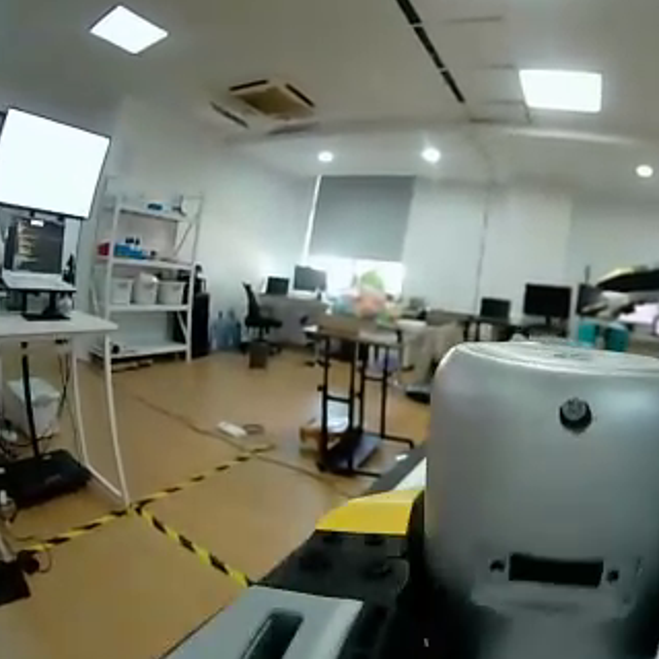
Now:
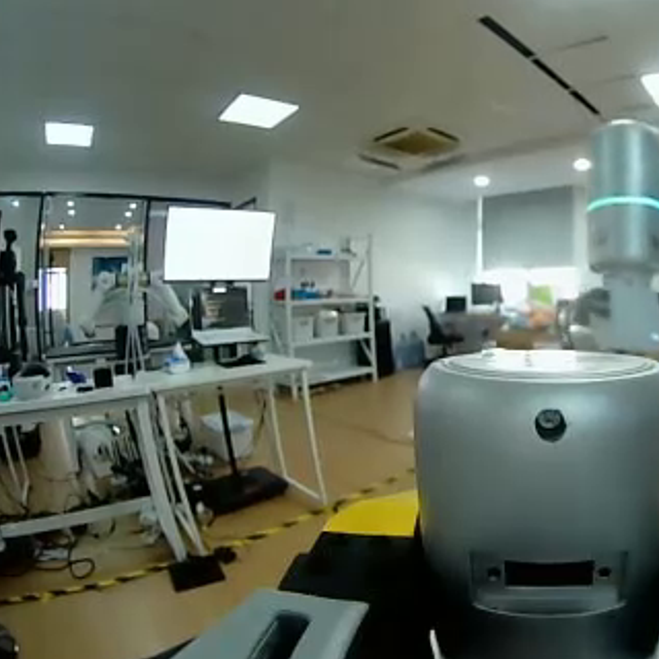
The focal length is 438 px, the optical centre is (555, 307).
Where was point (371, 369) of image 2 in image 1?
[185, 347]
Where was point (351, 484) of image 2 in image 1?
[156, 481]
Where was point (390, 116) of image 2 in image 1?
[256, 64]
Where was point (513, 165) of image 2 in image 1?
[361, 145]
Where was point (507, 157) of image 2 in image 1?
[357, 134]
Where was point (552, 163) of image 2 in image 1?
[401, 149]
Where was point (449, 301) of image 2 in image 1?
[271, 282]
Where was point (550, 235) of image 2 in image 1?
[382, 226]
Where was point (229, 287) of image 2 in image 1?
[48, 221]
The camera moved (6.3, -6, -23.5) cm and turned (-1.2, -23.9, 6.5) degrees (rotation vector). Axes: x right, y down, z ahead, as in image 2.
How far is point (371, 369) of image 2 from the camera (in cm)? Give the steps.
In image 1: (185, 347)
Lens distortion: too large to triangulate
Depth ≈ 476.9 cm
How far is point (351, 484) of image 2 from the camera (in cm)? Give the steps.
In image 1: (156, 481)
Lens distortion: too large to triangulate
Depth ≈ 208.0 cm
